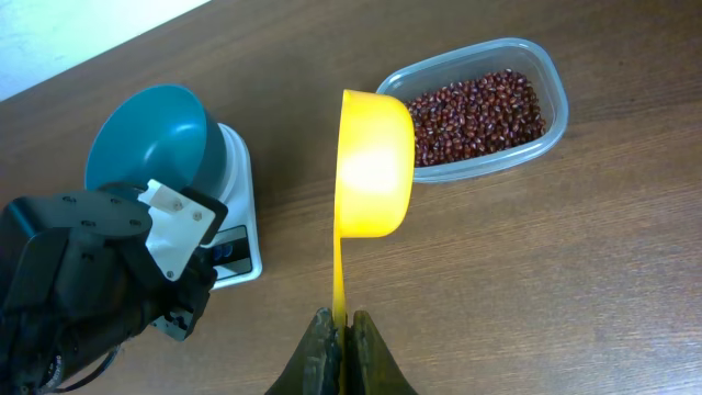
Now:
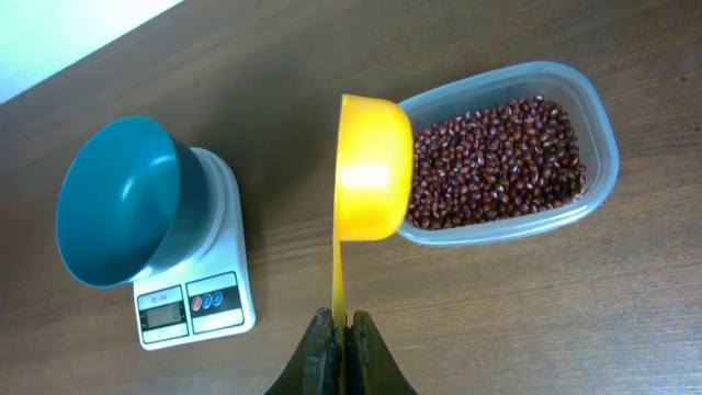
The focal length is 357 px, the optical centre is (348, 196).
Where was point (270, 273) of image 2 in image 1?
[277, 228]
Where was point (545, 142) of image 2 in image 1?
[514, 104]
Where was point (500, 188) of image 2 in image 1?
[478, 140]
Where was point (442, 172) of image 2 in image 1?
[431, 131]
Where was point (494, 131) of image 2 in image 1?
[473, 97]
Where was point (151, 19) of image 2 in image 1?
[173, 18]
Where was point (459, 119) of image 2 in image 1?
[444, 88]
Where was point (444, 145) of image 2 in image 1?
[433, 110]
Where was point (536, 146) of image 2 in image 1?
[507, 108]
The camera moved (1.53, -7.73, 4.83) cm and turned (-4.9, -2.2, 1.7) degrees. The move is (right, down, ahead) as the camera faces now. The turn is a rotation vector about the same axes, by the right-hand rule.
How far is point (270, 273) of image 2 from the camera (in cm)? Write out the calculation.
Same point in image 1: (277, 228)
Lens distortion: small
Corrected for the turn = (277, 228) rotated by (4.9, 2.2, -1.7) degrees = (292, 199)
Parallax in y = 199 - 273 = -74 px
Pixels from centre = 199 - 196 = 3 px
Depth = (focal length * move down - pixels from centre * move ahead) / parallax = (357 * (-7.73) - 3 * 4.83) / (-74) = (-2759.61 - 14.49) / (-74) = -2774.1 / (-74) = 37.5 cm
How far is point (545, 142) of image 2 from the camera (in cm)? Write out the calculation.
Same point in image 1: (514, 104)
Lens distortion: small
Corrected for the turn = (514, 104) rotated by (4.9, 2.2, -1.7) degrees = (532, 63)
Parallax in y = 63 - 142 = -79 px
Pixels from centre = 63 - 196 = -133 px
Depth = (focal length * move down - pixels from centre * move ahead) / parallax = (357 * (-7.73) - (-133) * 4.83) / (-79) = (-2759.61 - (-642.39)) / (-79) = -2117.22 / (-79) = 26.8 cm
